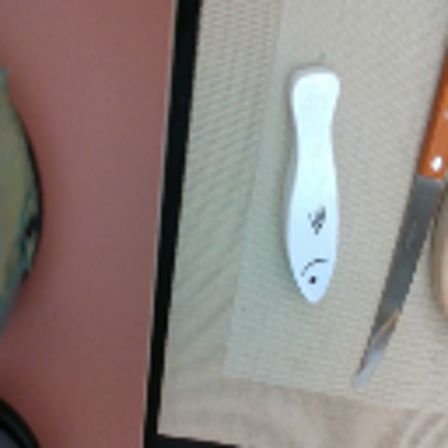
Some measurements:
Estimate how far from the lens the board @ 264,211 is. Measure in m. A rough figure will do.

about 0.28 m

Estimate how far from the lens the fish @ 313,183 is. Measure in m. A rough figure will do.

about 0.26 m

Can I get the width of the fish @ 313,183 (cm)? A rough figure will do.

about 3 cm

